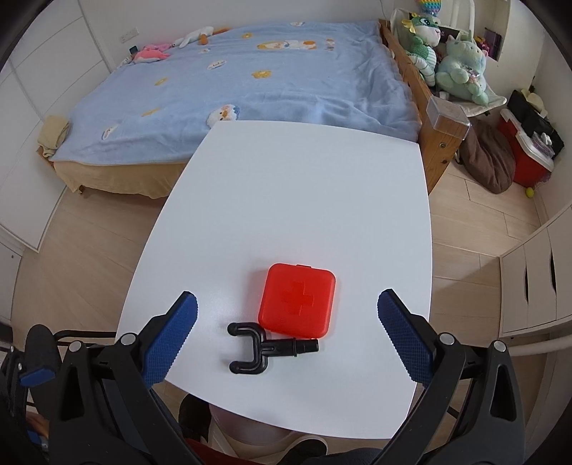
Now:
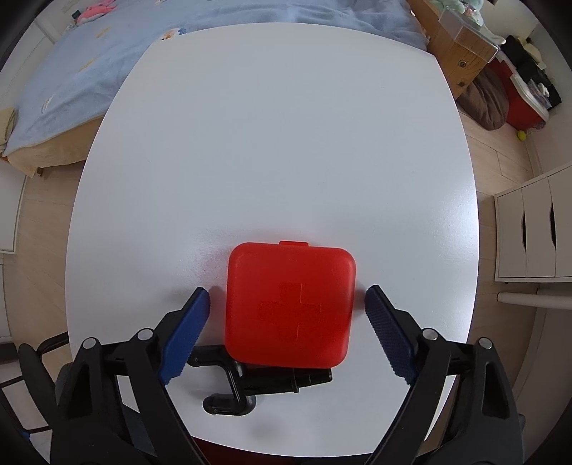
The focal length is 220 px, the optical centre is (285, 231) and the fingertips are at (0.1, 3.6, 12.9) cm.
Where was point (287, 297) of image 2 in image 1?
[295, 290]
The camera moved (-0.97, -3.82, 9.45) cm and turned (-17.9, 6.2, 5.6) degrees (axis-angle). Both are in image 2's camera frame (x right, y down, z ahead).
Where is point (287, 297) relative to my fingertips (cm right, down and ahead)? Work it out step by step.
In image 1: (295, 290)
Lens distortion: small
With the camera's turn undone = (295, 290) rotated by (17.9, -6.2, -5.6) degrees = (273, 220)
Disparity in y = 220 - 297 = -77 px
Pixels from centre = 220 - 231 = -11 px
Depth = (focal length * move down - pixels from centre * move ahead) / disparity = (220 * (-3.82) - (-11) * 9.45) / (-77) = (-840.4 - (-103.95)) / (-77) = -736.45 / (-77) = 9.6 cm
Right of the camera = (x - centre x) * depth / focal length = (287 - 285) * 9.6 / 220 = 0.1 cm
Down from the camera = (y - centre y) * depth / focal length = (297 - 231) * 9.6 / 220 = 2.9 cm
From the fingertips = (right, down, depth) - fingertips = (0.1, 2.9, 9.6) - (0.1, 3.6, 12.9) = (0.0, -0.7, -3.3) cm
Between the fingers? maybe
